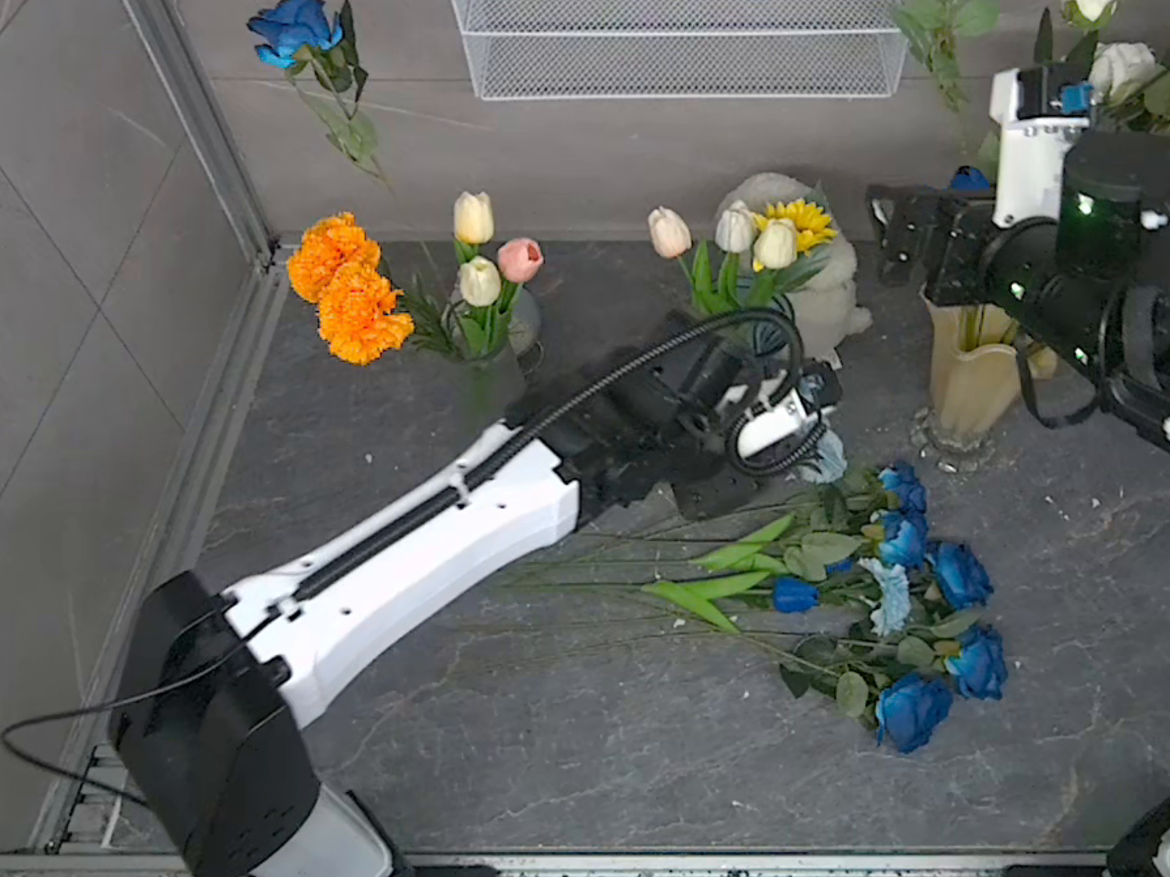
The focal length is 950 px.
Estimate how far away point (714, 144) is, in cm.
112.7
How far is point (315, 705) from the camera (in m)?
0.449
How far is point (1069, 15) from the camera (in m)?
0.803
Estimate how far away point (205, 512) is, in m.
1.004
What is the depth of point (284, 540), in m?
0.972
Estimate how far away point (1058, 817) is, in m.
0.802
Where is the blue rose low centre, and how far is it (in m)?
(979, 665), 0.836 m
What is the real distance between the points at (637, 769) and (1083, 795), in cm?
38.2
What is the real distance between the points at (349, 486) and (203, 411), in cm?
25.0
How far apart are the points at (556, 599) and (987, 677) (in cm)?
40.1
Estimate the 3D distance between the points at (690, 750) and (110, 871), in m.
0.490
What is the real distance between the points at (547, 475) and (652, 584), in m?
0.433
